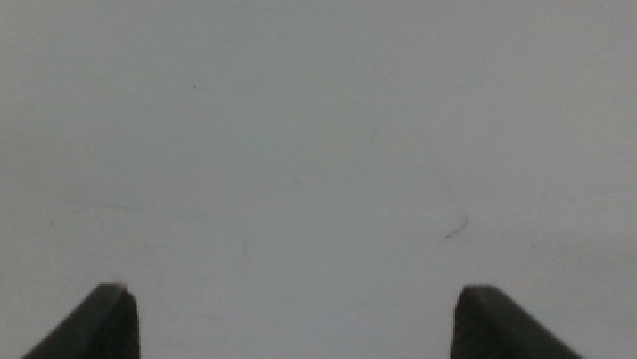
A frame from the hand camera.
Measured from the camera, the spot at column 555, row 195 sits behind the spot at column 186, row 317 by 2.3 in.
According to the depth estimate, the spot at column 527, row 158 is 13.2 in from the camera.
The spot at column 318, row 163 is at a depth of 12.6 in.
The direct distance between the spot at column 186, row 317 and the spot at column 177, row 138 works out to 3.5 in.
